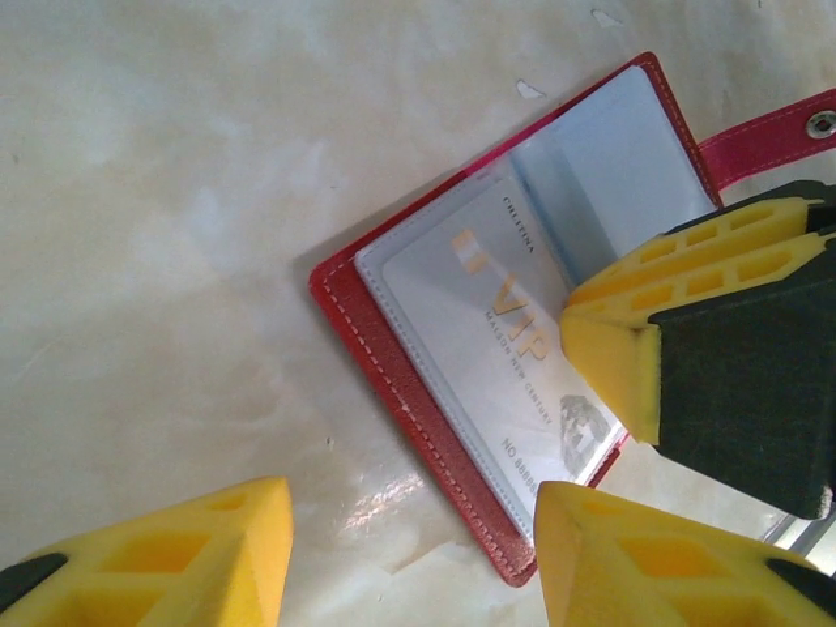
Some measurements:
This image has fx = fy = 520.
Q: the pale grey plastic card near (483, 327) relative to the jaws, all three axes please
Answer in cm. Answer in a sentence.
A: The pale grey plastic card near (483, 327) is 1.9cm to the right, 0.9cm up and 5.3cm forward.
